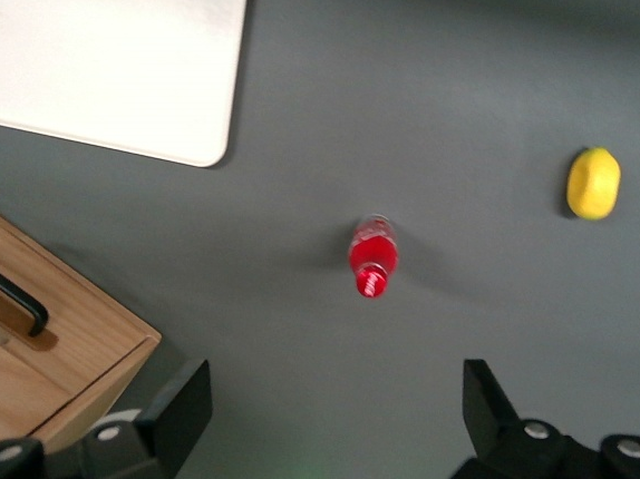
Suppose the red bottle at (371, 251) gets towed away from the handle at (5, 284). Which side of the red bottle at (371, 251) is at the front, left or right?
Right
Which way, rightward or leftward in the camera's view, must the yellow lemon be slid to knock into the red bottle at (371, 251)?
Leftward
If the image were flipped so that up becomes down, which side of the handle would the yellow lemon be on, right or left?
Right
